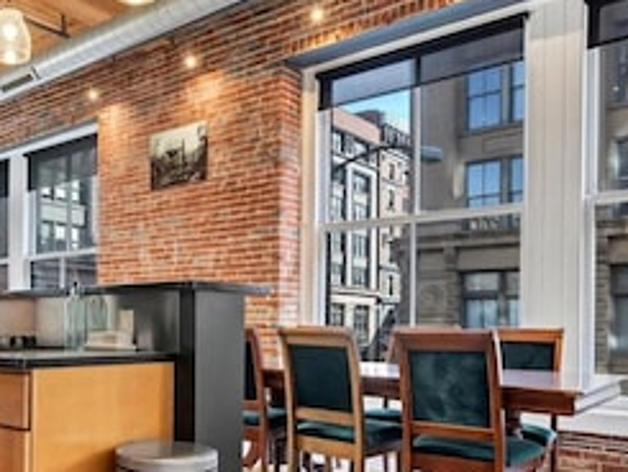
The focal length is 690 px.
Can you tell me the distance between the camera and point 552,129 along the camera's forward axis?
514 centimetres

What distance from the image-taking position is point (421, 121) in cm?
579

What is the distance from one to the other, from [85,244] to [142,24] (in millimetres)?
2979

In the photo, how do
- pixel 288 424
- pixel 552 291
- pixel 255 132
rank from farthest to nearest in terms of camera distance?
pixel 255 132, pixel 552 291, pixel 288 424

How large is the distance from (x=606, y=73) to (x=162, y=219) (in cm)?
351

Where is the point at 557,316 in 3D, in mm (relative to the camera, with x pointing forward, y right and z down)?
(4954, 1507, 569)

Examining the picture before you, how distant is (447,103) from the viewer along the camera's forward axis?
5.78m

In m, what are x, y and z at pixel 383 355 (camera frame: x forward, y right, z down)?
(5.94, 0.52, 1.02)

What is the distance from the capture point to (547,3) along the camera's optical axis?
5233 millimetres

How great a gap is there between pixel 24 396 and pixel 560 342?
331cm

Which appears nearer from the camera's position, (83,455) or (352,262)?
(83,455)

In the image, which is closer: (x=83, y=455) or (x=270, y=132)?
(x=83, y=455)

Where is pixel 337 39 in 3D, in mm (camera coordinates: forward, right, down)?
(5582, 89, -1423)

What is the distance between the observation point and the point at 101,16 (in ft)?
18.8

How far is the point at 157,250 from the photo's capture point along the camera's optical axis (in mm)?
6310

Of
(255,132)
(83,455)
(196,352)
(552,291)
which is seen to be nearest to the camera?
(83,455)

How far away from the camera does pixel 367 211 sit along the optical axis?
598cm

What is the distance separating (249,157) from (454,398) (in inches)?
129

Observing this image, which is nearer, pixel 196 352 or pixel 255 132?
pixel 196 352

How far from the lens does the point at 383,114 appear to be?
19.9 feet

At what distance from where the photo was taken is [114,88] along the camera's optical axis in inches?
270

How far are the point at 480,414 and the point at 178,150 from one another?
4.01m

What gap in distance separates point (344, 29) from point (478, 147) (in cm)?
131
